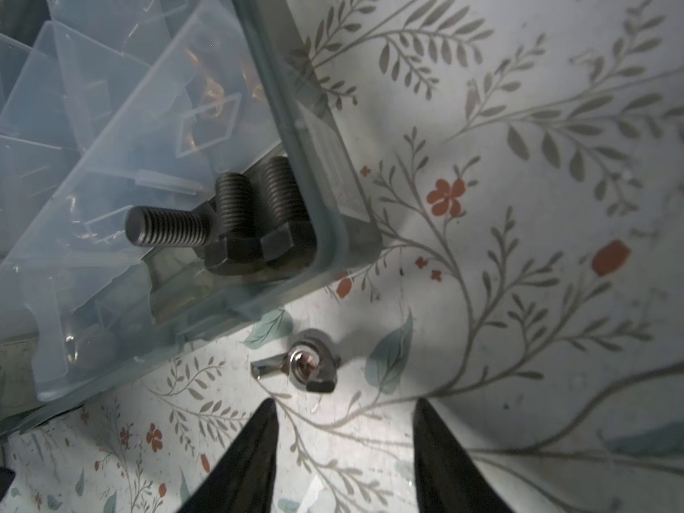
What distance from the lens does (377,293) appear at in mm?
112

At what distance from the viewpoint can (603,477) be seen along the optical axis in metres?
0.081

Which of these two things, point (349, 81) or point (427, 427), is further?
point (349, 81)

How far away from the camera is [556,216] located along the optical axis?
0.085 m

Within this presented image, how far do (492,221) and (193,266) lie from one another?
150mm

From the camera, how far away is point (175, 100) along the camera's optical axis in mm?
87

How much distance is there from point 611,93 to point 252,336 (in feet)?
0.519

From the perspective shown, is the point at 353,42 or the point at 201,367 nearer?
the point at 353,42

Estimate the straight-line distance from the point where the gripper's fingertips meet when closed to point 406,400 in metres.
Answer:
0.025

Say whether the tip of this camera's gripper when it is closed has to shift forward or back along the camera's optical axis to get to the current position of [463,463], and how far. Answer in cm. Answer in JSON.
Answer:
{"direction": "back", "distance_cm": 2.9}

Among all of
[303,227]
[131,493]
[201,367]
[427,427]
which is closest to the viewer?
[427,427]

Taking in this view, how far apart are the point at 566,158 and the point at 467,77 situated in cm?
4.0

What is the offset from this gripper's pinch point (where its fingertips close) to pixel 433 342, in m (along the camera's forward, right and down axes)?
(0.007, 0.030, -0.021)

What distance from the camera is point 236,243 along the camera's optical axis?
0.115 meters

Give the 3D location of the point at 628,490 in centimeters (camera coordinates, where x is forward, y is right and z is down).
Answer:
(7.9, 7.9, 6.0)

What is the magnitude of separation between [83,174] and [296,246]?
77 mm

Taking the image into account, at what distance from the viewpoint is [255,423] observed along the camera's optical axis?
8.3cm

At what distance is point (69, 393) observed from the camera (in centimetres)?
12.4

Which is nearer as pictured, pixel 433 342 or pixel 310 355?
pixel 433 342

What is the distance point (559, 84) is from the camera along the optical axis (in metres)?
0.083

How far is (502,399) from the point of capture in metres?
0.093

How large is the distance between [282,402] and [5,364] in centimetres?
22.6

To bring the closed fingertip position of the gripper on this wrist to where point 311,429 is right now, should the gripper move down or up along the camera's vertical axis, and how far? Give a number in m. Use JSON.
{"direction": "down", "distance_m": 0.022}

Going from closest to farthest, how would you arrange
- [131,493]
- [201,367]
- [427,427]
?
[427,427], [201,367], [131,493]

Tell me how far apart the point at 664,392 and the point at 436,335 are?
59 mm

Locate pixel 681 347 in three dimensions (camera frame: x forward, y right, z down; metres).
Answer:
(0.073, 0.088, 0.022)

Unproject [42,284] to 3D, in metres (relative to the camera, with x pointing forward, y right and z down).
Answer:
(0.135, -0.138, 0.012)
